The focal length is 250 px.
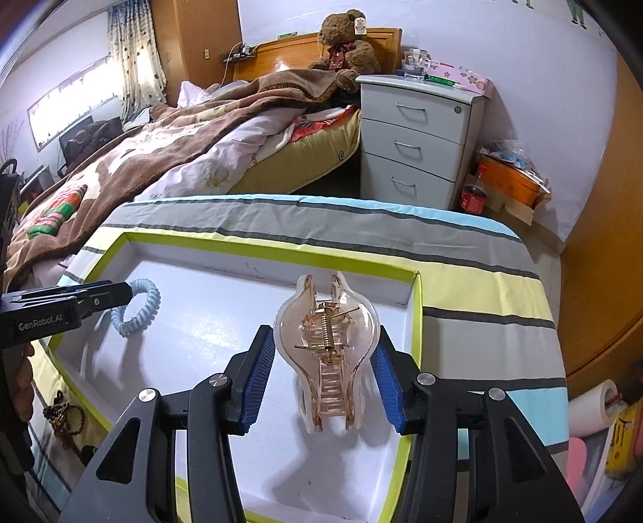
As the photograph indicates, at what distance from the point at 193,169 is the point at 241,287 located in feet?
1.48

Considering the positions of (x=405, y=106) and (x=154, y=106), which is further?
(x=154, y=106)

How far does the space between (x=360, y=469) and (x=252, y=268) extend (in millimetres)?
150

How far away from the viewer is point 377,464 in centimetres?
9.7

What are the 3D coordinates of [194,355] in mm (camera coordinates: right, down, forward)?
(-84, 57, 144)

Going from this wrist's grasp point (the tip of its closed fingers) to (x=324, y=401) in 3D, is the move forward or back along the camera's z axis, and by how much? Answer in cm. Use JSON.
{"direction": "back", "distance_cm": 3.5}

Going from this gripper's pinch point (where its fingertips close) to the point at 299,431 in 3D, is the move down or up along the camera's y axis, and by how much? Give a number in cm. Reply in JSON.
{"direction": "down", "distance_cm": 5.1}

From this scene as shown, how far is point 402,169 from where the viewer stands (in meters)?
0.81

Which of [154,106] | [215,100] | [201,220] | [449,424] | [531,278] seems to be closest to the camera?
[449,424]

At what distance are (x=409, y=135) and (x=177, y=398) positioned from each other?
2.862 ft

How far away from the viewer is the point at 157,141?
2.452 ft

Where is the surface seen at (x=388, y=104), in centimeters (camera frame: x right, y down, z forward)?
(22.7, -54.9, 66.4)

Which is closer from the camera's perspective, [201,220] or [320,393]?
[320,393]

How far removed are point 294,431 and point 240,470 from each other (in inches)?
1.58

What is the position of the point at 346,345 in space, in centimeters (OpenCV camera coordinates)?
(1.1, 3.2, 10.2)

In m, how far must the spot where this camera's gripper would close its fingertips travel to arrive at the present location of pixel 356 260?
0.05

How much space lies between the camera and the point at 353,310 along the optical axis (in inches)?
4.43

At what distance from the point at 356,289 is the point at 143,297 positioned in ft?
0.59

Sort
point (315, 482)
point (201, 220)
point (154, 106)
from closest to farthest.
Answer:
1. point (315, 482)
2. point (201, 220)
3. point (154, 106)

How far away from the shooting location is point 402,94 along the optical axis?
60.8 centimetres

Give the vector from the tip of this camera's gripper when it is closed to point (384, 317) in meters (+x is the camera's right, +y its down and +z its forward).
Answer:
(0.041, -0.006, 0.027)

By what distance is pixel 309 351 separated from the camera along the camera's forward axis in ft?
0.34

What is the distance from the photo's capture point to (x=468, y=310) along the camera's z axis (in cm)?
15.5

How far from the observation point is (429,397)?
64 millimetres

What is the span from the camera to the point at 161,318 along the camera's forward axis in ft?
0.54

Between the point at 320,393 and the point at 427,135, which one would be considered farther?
the point at 427,135

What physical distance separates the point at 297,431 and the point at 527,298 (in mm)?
202
